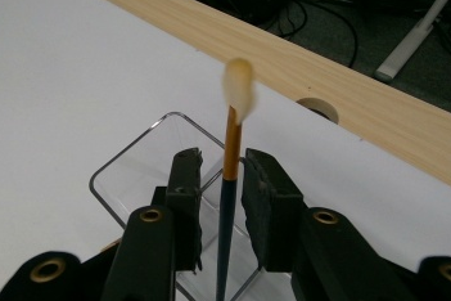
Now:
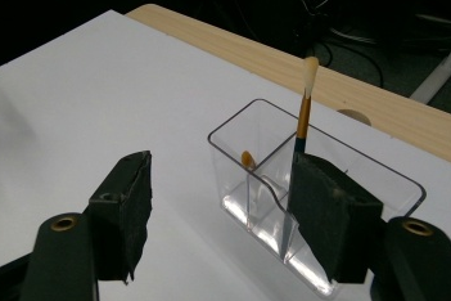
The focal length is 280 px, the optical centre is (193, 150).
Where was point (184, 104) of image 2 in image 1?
[111, 94]
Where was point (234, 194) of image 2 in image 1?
hidden
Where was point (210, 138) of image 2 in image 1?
[92, 181]
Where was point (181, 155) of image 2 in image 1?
[102, 165]
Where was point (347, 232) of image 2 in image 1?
on the gripper
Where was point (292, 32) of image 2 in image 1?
out of view
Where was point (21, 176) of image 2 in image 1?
out of view
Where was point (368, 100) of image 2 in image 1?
[336, 86]
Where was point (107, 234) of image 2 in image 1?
on the gripper
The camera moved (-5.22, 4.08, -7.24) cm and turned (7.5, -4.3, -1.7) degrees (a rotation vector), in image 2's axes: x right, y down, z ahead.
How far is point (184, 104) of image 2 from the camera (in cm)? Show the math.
Match in image 1: (111, 94)
Lens distortion: small
Corrected for the turn = (111, 94) rotated by (-7.5, 4.3, 1.7) degrees = (136, 130)
Parallax in x = 136 - 184 = -48 px
Pixels from centre = 136 - 193 = -57 px
Depth = (focal length · move right - pixels from centre · move ahead) / parallax = (280 · (-5.22) - (-57) · (-7.24)) / (-48) = (-1461.6 - 412.68) / (-48) = -1874.28 / (-48) = 39.0 cm
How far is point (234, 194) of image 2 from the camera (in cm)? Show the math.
Match in image 1: hidden, so can't triangulate
Depth by eye ≈ 23.8 cm
